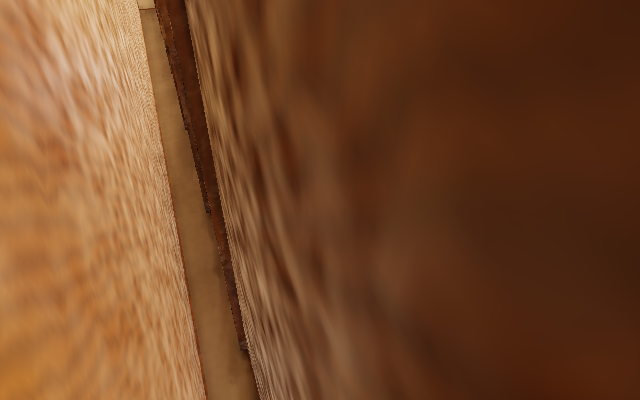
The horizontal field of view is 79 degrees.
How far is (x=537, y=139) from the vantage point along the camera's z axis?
64mm

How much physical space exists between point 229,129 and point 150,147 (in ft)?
4.610

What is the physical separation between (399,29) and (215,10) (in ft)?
1.064

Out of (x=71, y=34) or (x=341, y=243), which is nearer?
(x=341, y=243)

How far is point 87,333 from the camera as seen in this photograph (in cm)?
42.6

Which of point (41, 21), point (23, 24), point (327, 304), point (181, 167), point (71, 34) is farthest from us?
point (181, 167)

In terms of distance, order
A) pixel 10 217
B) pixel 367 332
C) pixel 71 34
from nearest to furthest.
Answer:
1. pixel 367 332
2. pixel 10 217
3. pixel 71 34

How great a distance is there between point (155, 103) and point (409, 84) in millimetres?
3230

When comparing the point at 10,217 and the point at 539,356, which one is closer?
the point at 539,356

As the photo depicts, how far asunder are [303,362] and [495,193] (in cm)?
30.7

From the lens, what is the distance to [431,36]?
0.083 metres

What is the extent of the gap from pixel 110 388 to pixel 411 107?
0.513 meters

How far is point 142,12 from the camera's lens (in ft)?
13.815

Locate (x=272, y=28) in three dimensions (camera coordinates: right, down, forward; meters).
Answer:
(-0.024, -0.087, 0.197)

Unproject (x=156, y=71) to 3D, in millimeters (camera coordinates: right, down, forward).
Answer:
(-1400, -1100, 3325)

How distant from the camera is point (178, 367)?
1.014 metres

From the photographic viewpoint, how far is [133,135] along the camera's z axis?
122.7 centimetres

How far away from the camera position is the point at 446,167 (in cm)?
8.9

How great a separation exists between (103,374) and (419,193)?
483mm

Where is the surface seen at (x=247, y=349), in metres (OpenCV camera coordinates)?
(-0.312, 0.643, 1.669)

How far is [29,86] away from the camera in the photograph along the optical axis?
42.9cm

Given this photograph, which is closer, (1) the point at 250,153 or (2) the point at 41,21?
(1) the point at 250,153

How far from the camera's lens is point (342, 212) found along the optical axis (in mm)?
161
